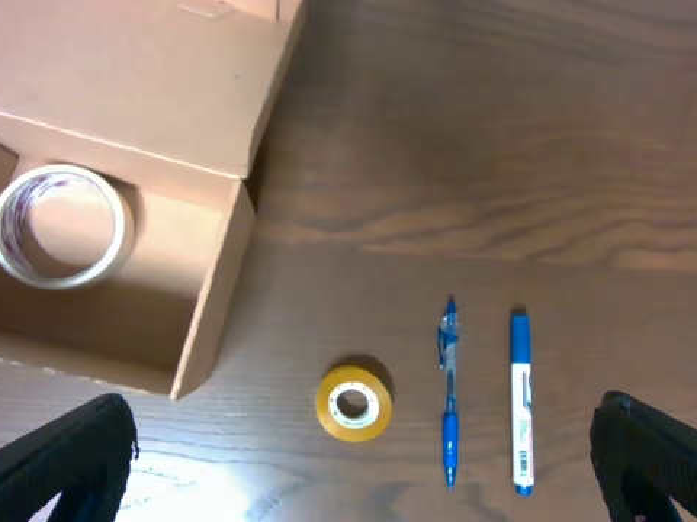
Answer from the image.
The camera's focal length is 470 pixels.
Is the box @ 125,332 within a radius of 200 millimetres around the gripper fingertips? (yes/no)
No
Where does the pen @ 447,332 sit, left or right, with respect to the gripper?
Right
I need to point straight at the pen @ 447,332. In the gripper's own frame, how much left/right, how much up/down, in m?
Right by 0.070 metres, down by 0.141 metres
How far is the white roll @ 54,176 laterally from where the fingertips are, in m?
Left by 0.224 metres
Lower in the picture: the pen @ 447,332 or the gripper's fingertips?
The gripper's fingertips
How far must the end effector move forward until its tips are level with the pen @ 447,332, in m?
~0.249 metres
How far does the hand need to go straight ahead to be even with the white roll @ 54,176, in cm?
~26.1 centimetres
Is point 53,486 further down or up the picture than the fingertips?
Down
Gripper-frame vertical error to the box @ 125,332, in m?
Down by 0.125 metres
